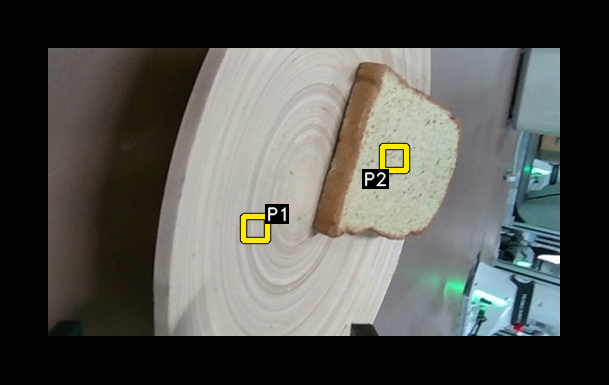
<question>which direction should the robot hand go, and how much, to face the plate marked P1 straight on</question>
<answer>0.015 m right / 0.020 m up</answer>
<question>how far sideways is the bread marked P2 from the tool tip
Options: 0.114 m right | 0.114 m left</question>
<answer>0.114 m right</answer>
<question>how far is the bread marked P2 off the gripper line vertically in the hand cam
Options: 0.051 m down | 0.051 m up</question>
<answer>0.051 m up</answer>
